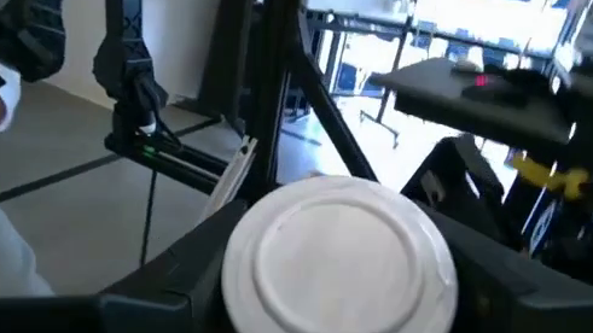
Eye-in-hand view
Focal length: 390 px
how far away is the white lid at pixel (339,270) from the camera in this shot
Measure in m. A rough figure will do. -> Depth: 0.07 meters.
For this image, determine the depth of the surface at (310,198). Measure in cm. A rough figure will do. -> 8 centimeters.
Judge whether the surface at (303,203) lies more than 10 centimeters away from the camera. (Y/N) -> N
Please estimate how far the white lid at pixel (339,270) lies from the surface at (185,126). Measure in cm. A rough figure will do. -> Just about 293 centimeters.
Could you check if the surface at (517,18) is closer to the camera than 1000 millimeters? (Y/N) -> N
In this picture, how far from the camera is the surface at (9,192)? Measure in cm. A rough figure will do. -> Approximately 178 centimeters.
